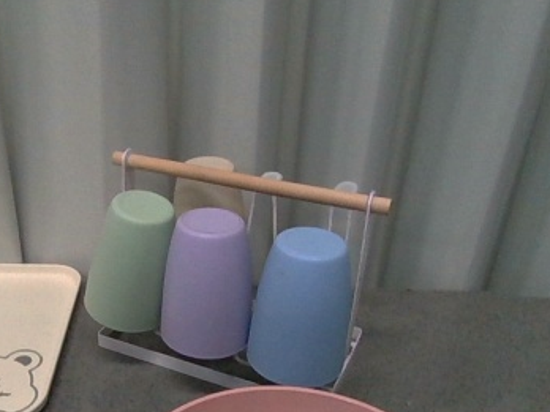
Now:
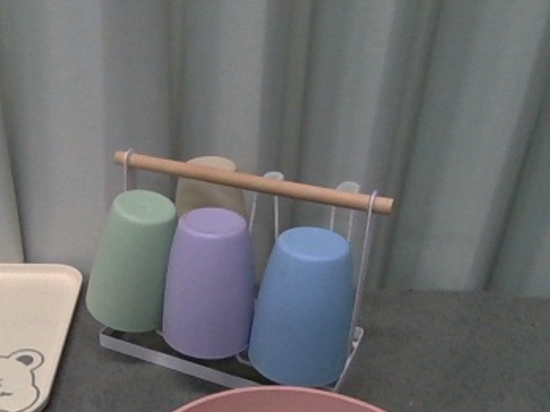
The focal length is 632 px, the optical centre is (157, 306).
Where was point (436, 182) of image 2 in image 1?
[435, 182]
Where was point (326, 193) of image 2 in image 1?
[324, 193]
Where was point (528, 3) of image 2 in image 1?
[526, 4]
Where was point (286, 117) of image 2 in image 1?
[285, 117]
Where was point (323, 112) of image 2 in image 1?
[321, 113]
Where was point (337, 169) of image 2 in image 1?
[335, 169]
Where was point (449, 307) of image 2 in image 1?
[448, 306]
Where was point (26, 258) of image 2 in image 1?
[24, 258]
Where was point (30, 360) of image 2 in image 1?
[29, 361]
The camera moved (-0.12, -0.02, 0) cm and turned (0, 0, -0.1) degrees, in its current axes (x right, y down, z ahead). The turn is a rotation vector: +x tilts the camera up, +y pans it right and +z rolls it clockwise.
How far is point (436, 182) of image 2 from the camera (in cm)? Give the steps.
Match in image 1: (435, 182)
Lens distortion: small
Corrected for the turn = (435, 182) rotated by (0, 0, 0.1) degrees = (435, 182)
Shift in x = 435 - 436 = -1 px, too small to triangulate
Depth ≈ 69.5 cm
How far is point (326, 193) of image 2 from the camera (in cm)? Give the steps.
Match in image 1: (324, 193)
Lens distortion: small
Corrected for the turn = (324, 193) rotated by (0, 0, 0.1) degrees = (324, 193)
Shift in x = 324 - 326 = -2 px, too small to triangulate
Depth ≈ 51.3 cm
